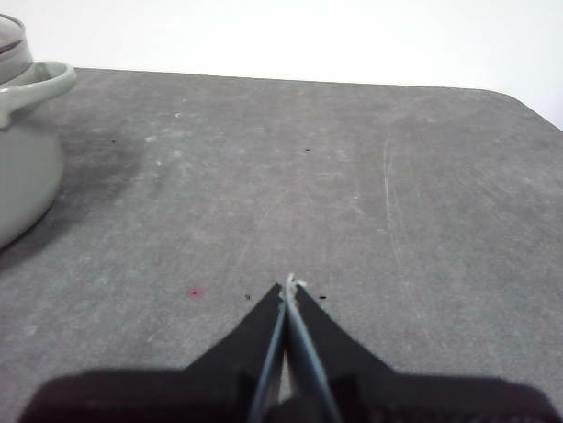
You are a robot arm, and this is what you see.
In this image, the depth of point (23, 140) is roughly 289 mm.
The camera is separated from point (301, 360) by 99 mm.
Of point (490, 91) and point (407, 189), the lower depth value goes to point (407, 189).
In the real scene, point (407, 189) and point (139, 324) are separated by 284 mm, point to point.
